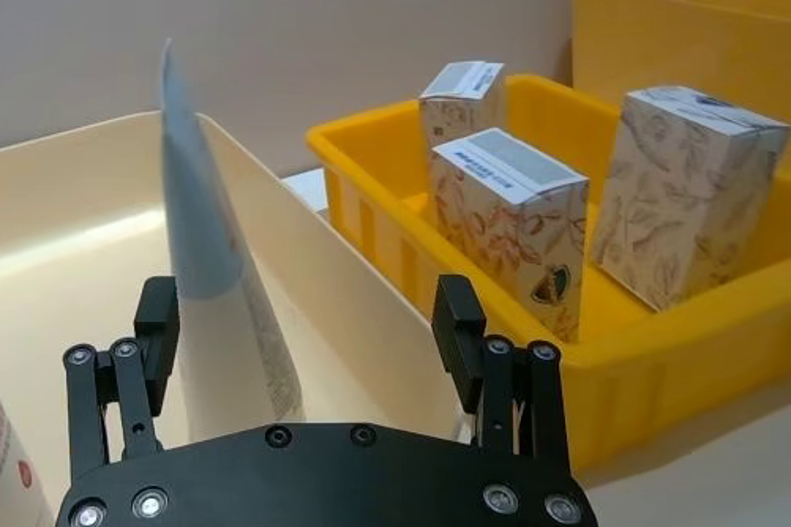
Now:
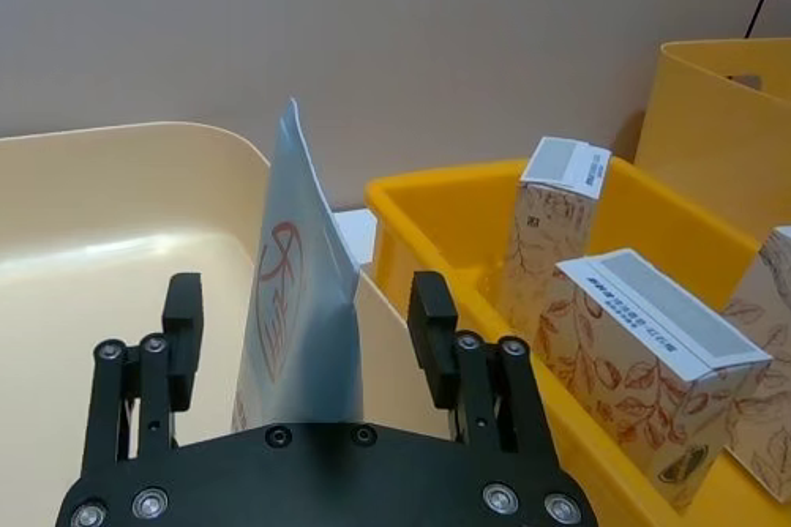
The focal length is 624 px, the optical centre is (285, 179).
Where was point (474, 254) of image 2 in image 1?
[414, 185]
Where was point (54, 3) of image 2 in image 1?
[25, 31]
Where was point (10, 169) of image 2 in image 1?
[14, 174]
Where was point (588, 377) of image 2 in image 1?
[469, 233]
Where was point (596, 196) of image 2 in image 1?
[480, 97]
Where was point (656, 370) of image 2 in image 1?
[499, 204]
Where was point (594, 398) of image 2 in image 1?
[476, 248]
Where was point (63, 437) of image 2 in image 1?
hidden
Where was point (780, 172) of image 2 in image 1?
[678, 60]
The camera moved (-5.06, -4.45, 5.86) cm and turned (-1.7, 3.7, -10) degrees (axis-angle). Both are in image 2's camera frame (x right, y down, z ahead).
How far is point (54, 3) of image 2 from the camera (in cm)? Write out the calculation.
Match in image 1: (25, 31)
Lens distortion: small
With the camera's turn undone = (25, 31) rotated by (1.7, -3.7, 10) degrees = (7, -41)
Parallax in x = 7 − 54 = -47 px
Pixels from centre = 7 − 285 = -278 px
Depth = (focal length × move right − pixels from centre × move ahead) / parallax = (624 × (-5.06) − (-278) × 5.86) / (-47) = (-3157.44 − (-1629.08)) / (-47) = -1528.36 / (-47) = 32.5 cm
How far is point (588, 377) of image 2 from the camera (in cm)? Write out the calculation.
Match in image 1: (469, 233)
Lens distortion: small
With the camera's turn undone = (469, 233) rotated by (1.7, -3.7, 10) degrees = (415, 241)
Parallax in x = 415 − 588 = -173 px
Pixels from centre = 415 − 285 = 130 px
Depth = (focal length × move right − pixels from centre × move ahead) / parallax = (624 × (-5.06) − 130 × 5.86) / (-173) = (-3157.44 − 761.8) / (-173) = -3919.24 / (-173) = 22.7 cm
